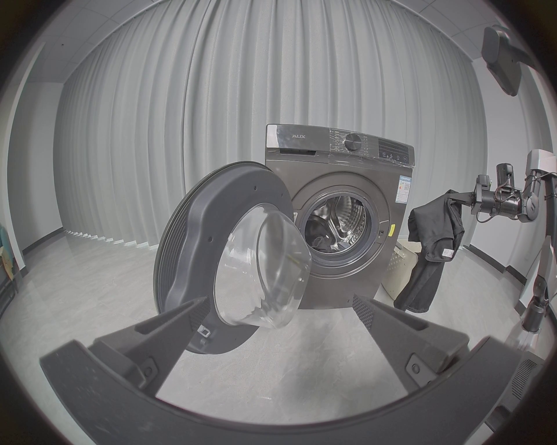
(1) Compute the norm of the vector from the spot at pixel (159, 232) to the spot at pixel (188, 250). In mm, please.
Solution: About 1333 mm.
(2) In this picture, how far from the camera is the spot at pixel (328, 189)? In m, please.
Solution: About 0.519 m.
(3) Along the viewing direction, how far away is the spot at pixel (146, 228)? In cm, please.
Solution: About 112.6 cm.
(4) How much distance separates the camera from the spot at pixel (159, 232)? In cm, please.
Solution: About 113.2 cm.
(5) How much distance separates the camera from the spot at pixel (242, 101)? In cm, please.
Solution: About 81.0 cm.
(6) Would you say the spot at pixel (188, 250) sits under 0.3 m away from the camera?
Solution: Yes.
